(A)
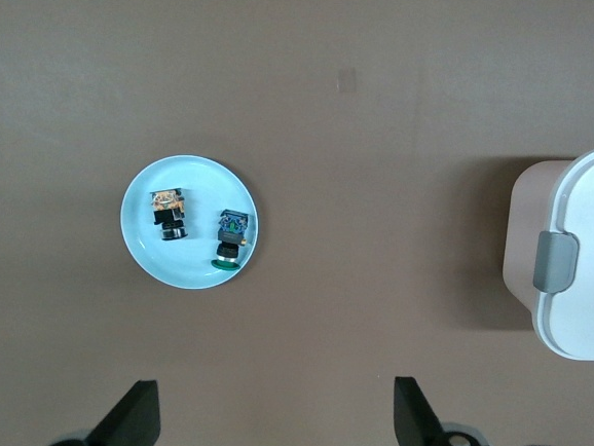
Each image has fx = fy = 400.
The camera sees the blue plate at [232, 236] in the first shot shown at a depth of 20.8 inches.
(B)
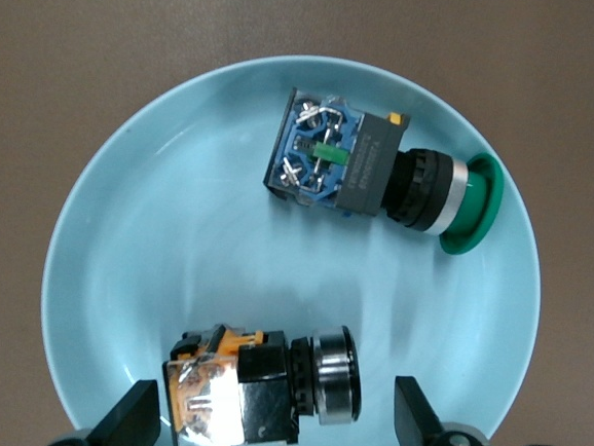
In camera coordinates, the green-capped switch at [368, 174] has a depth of 5.2 inches.
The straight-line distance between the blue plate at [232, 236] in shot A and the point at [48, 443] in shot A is 18.6 inches.
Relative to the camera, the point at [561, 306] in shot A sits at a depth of 16.1 inches.
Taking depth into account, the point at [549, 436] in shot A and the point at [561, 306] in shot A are 14.2 inches apart.
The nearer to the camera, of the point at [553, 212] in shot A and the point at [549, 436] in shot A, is the point at [553, 212] in shot A.
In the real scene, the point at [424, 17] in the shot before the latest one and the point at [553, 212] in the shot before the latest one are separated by 11.1 inches, point to point.
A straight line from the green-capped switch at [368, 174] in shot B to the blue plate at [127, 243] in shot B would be 3.7 inches long.
